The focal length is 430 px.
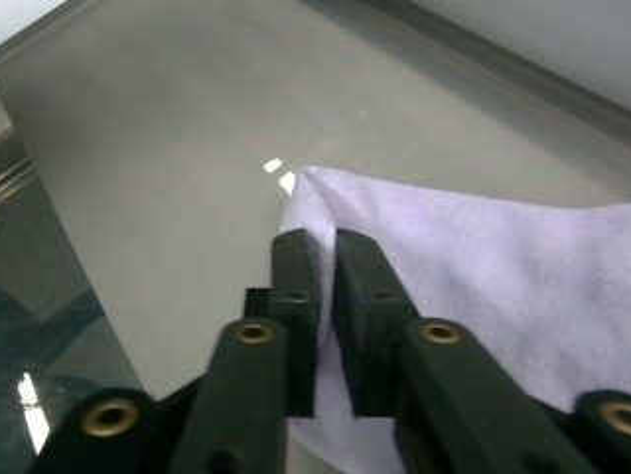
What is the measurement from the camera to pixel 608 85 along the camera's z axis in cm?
13.9

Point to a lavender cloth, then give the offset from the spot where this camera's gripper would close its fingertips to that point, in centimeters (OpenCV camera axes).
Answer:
(507, 267), offset (4.6, 0.1, -0.7)

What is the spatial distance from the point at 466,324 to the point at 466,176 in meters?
0.058

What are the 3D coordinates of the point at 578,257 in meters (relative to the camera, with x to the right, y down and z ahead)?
(0.061, 0.005, 0.104)

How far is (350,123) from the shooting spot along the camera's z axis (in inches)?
6.32

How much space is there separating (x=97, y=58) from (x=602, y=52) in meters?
0.210

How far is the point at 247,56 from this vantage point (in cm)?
18.8

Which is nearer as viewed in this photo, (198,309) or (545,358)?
(545,358)

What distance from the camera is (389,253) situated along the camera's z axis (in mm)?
116

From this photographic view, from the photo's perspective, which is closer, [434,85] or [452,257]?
[452,257]

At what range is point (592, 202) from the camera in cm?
13.2

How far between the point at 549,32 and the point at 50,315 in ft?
0.619

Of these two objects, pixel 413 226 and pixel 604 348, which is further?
pixel 413 226

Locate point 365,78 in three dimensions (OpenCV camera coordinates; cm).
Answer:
(1.9, -6.3, 17.0)

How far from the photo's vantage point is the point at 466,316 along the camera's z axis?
103mm

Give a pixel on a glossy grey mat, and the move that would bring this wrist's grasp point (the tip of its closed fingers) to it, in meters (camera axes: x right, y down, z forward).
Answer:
(162, 149), offset (-0.062, -0.042, 0.057)

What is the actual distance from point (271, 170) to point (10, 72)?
0.167m

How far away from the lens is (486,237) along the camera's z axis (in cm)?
11.2

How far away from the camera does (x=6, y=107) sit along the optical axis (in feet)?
0.651
